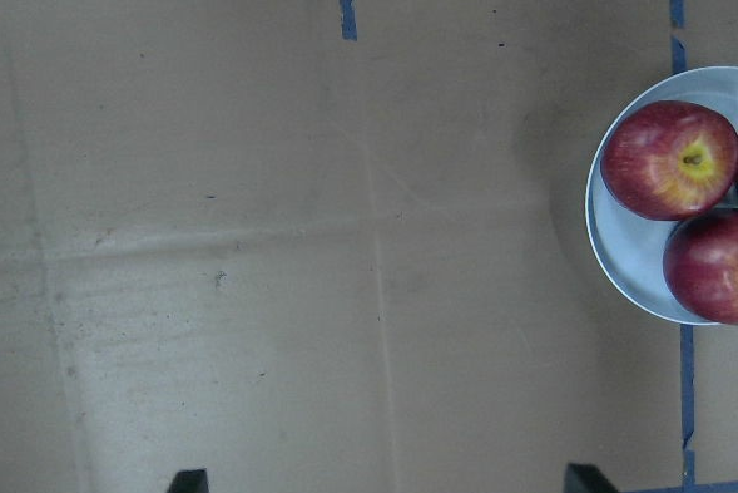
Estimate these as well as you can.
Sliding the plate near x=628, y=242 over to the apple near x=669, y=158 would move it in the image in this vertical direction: up.
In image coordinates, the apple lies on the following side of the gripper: right.
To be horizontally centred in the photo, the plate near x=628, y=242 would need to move left.
